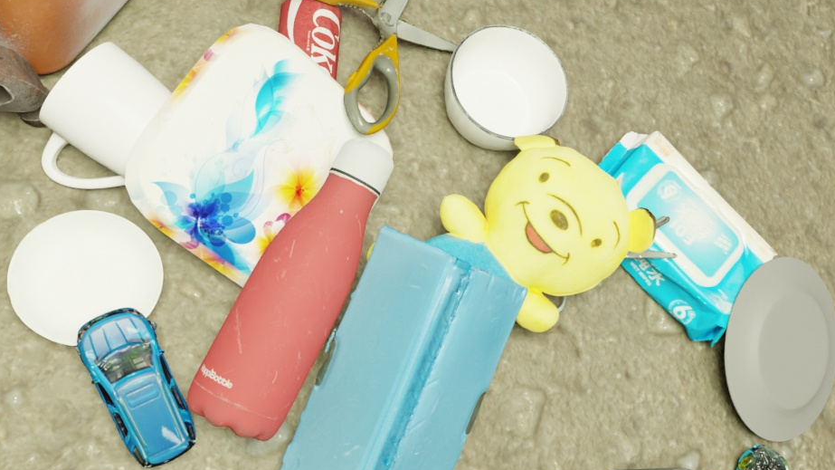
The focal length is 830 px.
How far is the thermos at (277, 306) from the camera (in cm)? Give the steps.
Edge pixels: (376, 143), (224, 427)
Actual size across the view ≈ 24.7 cm
Size in pixels = sqrt((376 - 224)^2 + (427 - 143)^2) = 322 px
Depth = focal length * actual size / size in pixels = 830 * 24.7 / 322 = 63.7 cm
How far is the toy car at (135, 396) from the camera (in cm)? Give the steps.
Edge pixels: (105, 313), (168, 461)
Actual size across the view ≈ 11.7 cm
Size in pixels = sqrt((168 - 105)^2 + (461 - 313)^2) = 161 px
Depth = focal length * actual size / size in pixels = 830 * 11.7 / 161 = 60.3 cm
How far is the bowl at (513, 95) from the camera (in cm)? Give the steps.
Edge pixels: (506, 25), (506, 150)
Actual size across the view ≈ 11.7 cm
Size in pixels = 150 - 25 = 125 px
Depth = focal length * actual size / size in pixels = 830 * 11.7 / 125 = 77.7 cm
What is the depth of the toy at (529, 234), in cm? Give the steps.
Edge pixels: (516, 139), (637, 252)
Actual size across the view ≈ 14.1 cm
Size in pixels = sqrt((637 - 516)^2 + (252 - 139)^2) = 166 px
Depth = focal length * actual size / size in pixels = 830 * 14.1 / 166 = 70.5 cm
